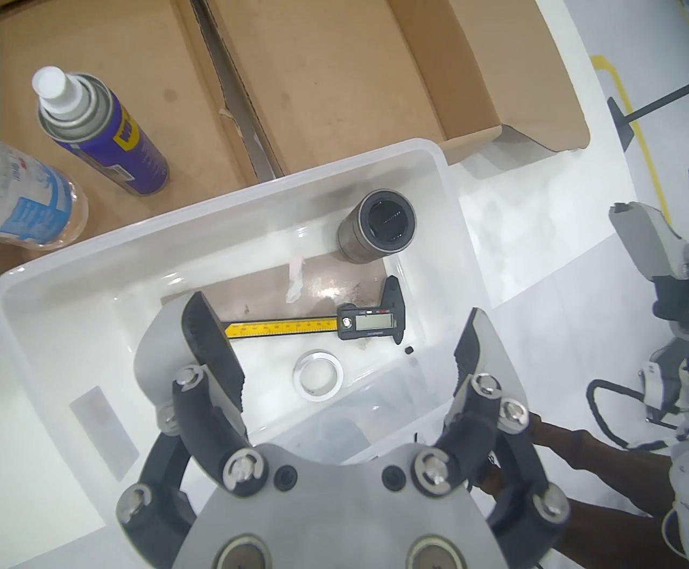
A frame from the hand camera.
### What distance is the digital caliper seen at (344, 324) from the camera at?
Looks like 254mm.

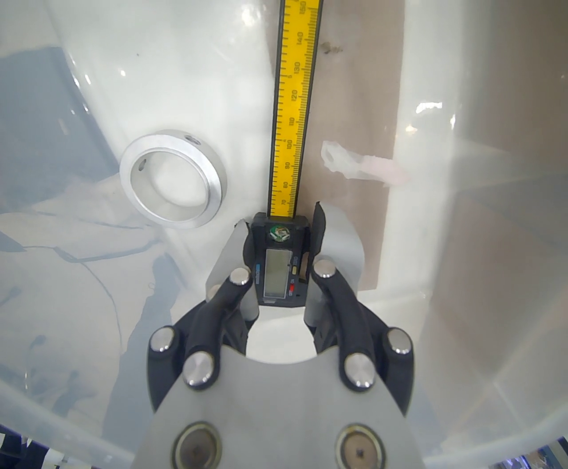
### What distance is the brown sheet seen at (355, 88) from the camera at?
Looks like 88mm.

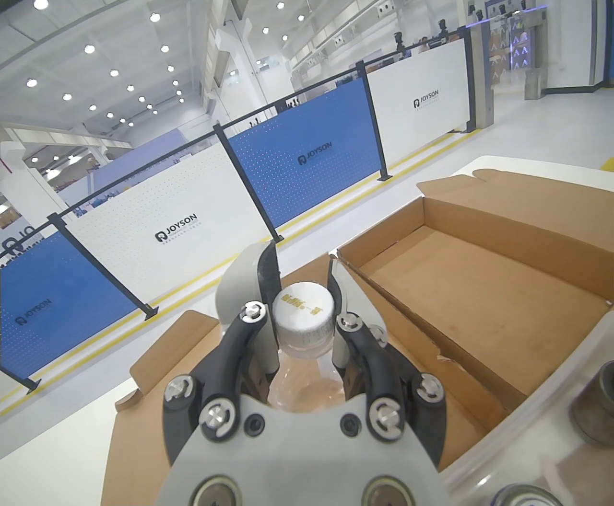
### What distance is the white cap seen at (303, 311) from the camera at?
Looks like 114mm.

